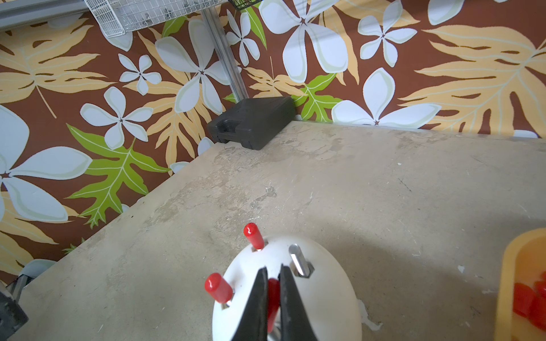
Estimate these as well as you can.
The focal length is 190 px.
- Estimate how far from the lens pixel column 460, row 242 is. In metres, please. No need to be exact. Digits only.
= 0.21
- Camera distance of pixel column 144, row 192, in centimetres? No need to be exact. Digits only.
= 59
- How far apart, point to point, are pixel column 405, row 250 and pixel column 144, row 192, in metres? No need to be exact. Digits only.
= 0.66
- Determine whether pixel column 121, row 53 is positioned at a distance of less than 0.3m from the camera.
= No
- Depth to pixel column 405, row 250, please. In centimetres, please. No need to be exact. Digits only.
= 22
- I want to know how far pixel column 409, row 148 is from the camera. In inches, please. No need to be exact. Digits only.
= 13
